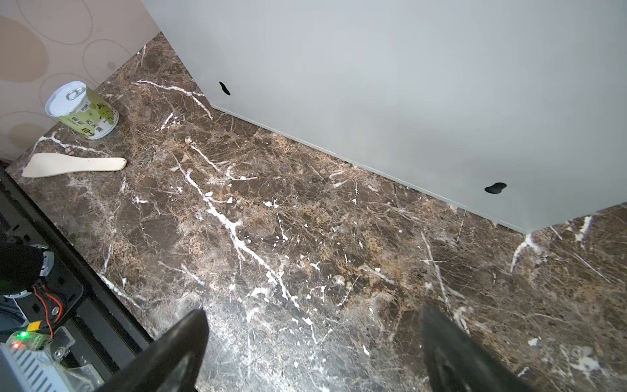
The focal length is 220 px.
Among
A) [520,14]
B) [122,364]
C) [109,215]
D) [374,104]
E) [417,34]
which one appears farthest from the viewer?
[109,215]

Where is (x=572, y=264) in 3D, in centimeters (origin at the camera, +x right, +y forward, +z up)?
(30.9, 26.1, -7.9)

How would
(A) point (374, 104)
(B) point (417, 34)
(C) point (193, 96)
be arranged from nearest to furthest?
(B) point (417, 34)
(A) point (374, 104)
(C) point (193, 96)

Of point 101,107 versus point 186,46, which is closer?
point 186,46

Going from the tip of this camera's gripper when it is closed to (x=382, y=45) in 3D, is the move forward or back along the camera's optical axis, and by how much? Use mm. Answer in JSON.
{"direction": "forward", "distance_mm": 77}

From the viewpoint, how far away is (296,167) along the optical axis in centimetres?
35.3

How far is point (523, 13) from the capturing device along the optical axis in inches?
4.77

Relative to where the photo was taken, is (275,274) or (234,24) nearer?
(234,24)

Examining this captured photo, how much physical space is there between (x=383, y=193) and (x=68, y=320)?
469mm

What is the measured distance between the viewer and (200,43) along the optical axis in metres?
0.279

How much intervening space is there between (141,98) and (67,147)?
160 millimetres

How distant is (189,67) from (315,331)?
0.400 m

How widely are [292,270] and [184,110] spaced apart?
0.362 meters

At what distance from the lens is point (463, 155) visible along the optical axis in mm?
223

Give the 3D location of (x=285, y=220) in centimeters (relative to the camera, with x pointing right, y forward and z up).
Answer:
(-4.0, 32.1, -3.7)

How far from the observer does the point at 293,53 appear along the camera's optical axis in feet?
0.724

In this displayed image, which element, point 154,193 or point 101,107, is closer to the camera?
point 154,193

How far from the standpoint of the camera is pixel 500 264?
270 mm

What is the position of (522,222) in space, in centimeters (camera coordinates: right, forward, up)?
(25.0, 26.2, -3.2)

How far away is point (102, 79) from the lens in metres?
0.535

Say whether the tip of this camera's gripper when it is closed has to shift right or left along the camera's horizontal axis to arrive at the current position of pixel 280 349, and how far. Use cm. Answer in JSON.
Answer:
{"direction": "left", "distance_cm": 3.9}

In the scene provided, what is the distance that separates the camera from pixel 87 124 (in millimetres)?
399

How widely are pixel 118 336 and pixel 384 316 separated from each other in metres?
0.343

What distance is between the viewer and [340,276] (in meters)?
0.284

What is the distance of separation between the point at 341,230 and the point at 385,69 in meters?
0.191

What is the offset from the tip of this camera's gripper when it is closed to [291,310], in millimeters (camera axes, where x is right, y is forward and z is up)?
(-27, 182, -87)

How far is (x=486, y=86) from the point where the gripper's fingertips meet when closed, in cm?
19.0
